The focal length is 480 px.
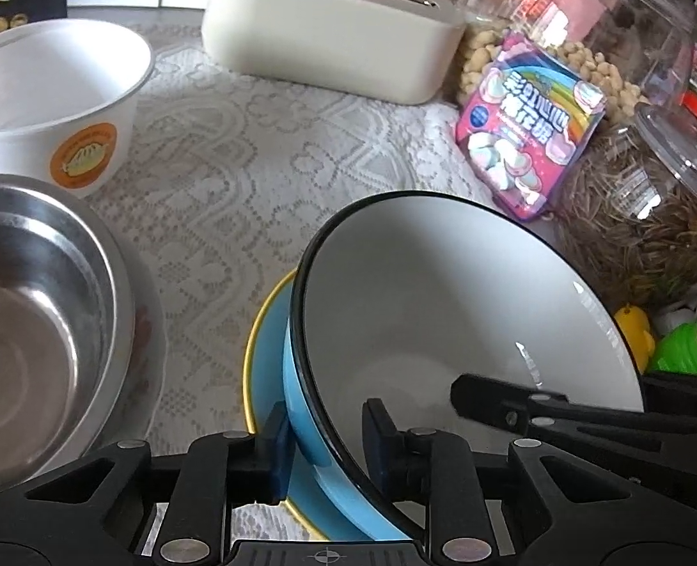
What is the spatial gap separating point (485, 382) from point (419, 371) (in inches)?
1.04

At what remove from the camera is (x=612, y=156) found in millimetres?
332

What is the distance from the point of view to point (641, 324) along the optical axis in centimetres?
32.0

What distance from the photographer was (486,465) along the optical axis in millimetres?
93

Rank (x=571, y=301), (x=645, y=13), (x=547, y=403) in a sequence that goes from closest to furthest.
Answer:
(x=547, y=403)
(x=571, y=301)
(x=645, y=13)

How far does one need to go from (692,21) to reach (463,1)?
0.253 meters

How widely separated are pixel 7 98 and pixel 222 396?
26.5 cm

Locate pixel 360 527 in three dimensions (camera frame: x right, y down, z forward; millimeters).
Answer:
(4, 62, 111)

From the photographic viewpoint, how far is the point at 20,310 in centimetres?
20.6

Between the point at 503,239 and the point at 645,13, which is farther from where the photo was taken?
the point at 645,13

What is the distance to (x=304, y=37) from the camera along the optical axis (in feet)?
1.267

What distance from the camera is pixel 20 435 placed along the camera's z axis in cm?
17.4

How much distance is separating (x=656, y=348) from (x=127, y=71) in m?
0.435

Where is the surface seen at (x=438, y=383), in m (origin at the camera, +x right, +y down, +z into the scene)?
(0.036, 0.040, 0.185)

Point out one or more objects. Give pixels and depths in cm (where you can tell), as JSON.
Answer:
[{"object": "blue plate", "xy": [270, 335]}, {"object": "white paper bowl", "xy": [43, 92], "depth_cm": 28.1}, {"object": "blue bowl", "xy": [452, 309], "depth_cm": 19.2}, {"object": "lace cloth", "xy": [260, 162]}, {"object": "patterned plate", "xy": [145, 361], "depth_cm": 18.2}, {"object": "cream box", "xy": [324, 34], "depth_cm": 38.5}]

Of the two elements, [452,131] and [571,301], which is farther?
[452,131]

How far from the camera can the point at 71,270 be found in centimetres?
19.9

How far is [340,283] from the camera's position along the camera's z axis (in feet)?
0.530
